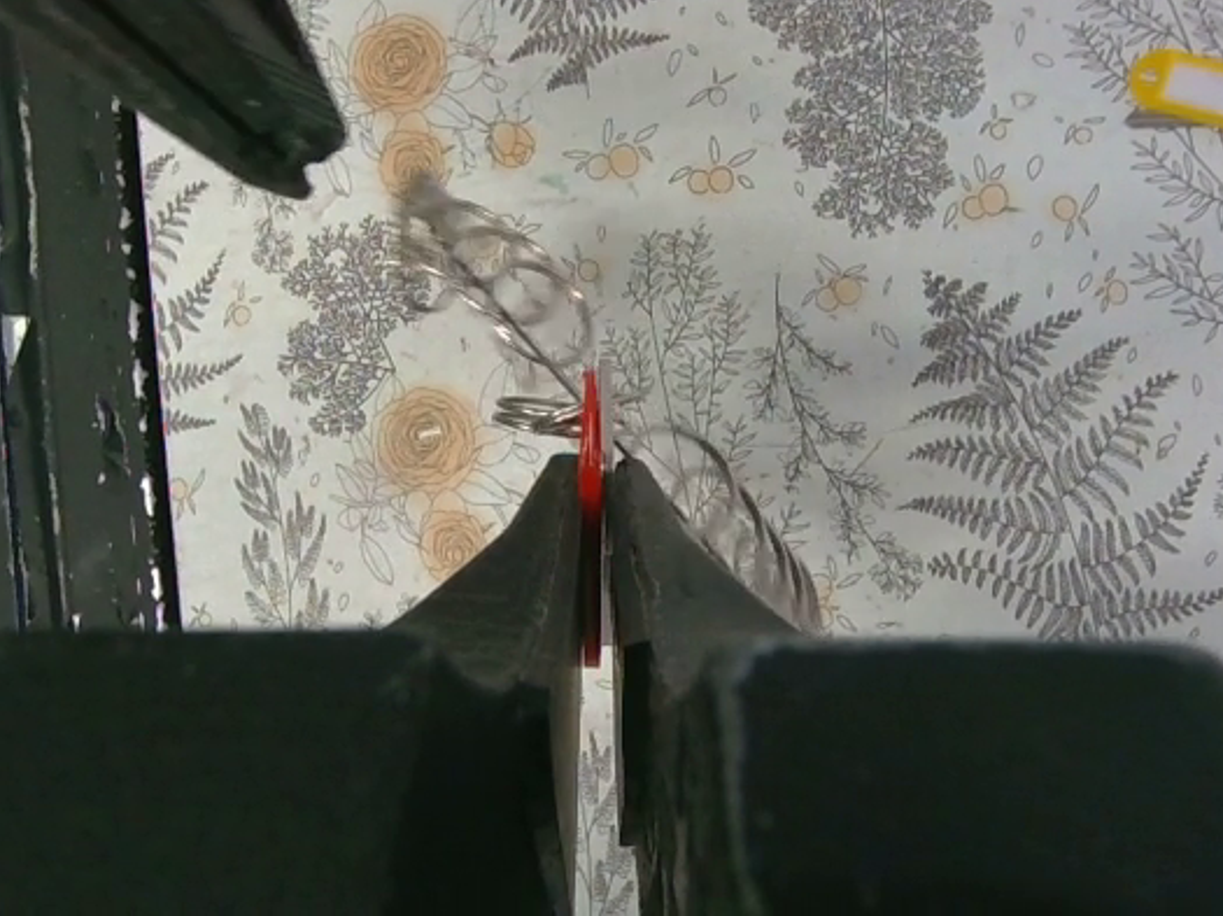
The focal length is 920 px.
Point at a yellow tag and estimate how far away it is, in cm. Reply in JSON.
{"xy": [1205, 87], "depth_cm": 30.8}
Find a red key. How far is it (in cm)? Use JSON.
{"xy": [595, 464], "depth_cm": 12.8}
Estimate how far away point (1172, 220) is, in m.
0.311
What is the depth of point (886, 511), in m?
0.319
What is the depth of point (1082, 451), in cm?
31.0
